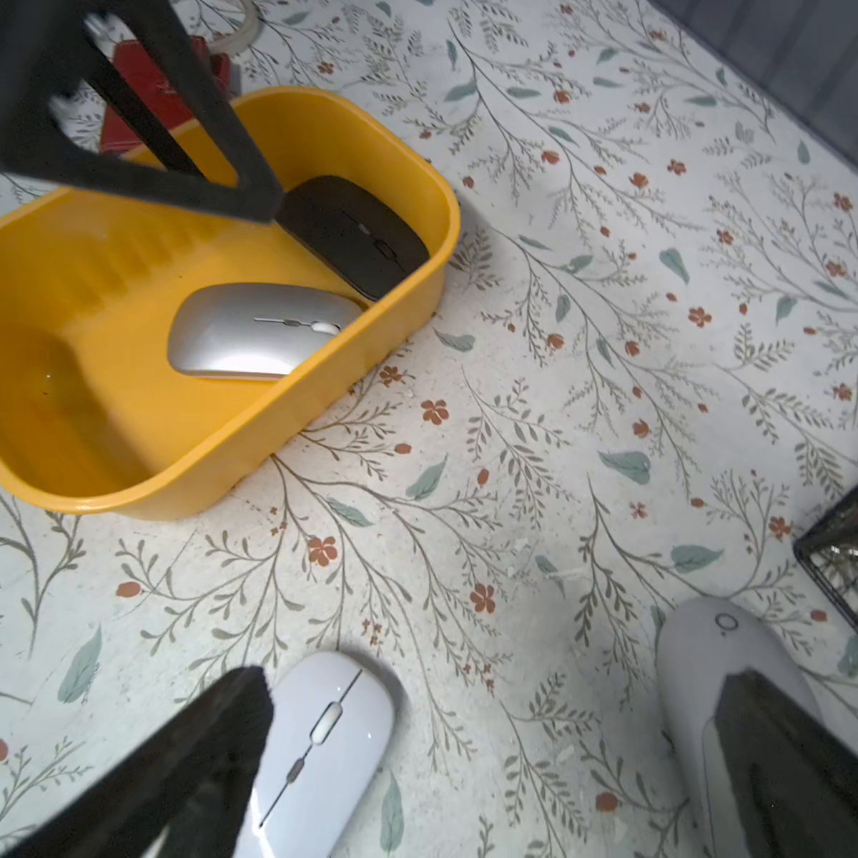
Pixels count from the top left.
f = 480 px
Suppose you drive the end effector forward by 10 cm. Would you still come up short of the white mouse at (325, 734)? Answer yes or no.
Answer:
no
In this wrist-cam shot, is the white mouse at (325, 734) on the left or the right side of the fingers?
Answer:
Left for the white mouse at (325, 734).
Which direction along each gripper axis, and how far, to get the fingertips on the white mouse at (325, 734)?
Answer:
The gripper should go 7.5 cm left, 11.3 cm down and 6.3 cm forward.
